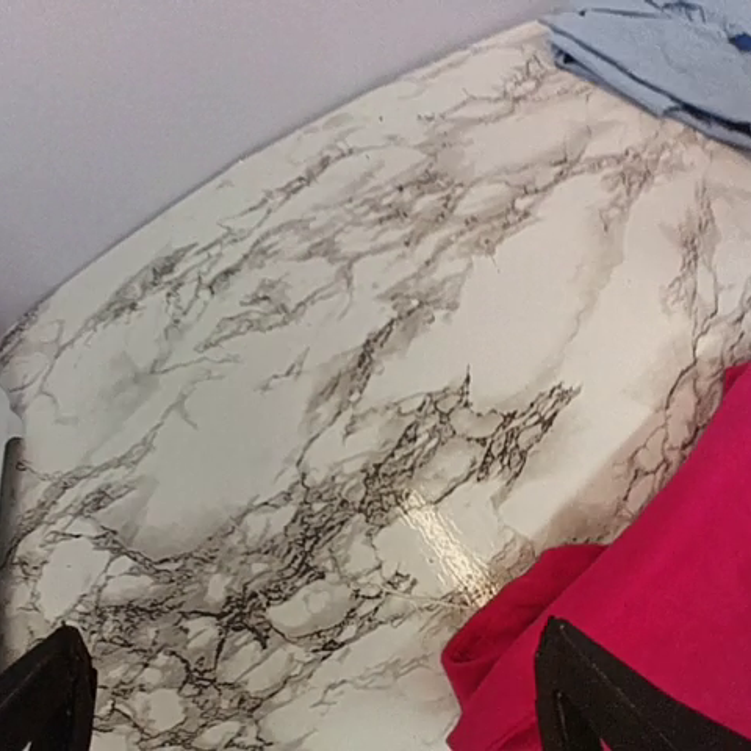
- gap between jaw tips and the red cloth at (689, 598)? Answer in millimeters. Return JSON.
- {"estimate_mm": 155}
